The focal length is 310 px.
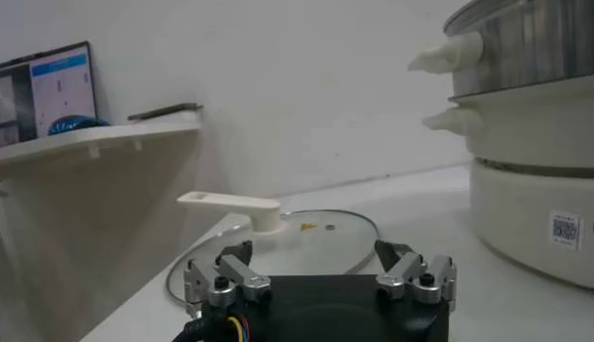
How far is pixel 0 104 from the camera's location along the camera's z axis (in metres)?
0.876

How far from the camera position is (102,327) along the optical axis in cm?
32.2

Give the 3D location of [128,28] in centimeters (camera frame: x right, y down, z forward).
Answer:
(-41.6, -35.1, 76.5)

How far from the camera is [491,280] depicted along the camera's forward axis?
0.257 metres

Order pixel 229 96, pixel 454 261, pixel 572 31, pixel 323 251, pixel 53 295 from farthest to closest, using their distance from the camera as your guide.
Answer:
pixel 53 295 > pixel 229 96 > pixel 323 251 > pixel 454 261 > pixel 572 31

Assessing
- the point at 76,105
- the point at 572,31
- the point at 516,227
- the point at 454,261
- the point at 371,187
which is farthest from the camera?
the point at 76,105

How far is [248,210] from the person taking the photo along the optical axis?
42.0 centimetres

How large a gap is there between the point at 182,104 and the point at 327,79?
33.7 centimetres

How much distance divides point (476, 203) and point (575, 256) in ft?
0.338

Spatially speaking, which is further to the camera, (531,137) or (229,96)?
(229,96)

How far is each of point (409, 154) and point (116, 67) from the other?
29.73 inches

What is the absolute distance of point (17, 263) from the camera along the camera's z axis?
961mm

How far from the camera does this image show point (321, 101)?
0.713 m

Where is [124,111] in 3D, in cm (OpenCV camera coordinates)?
(-44.8, -15.4, 80.4)

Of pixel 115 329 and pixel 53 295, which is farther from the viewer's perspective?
pixel 53 295

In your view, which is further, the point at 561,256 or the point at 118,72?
the point at 118,72

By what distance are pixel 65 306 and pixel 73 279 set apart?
0.111 m

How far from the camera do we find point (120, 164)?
0.833 m

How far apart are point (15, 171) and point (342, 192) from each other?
0.659 meters

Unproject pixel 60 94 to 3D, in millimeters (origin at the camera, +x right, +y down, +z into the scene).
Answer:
(-637, -205, 830)

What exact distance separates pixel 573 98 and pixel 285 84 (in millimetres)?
584

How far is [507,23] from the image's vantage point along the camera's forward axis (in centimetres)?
22.1

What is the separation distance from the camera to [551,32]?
0.649ft
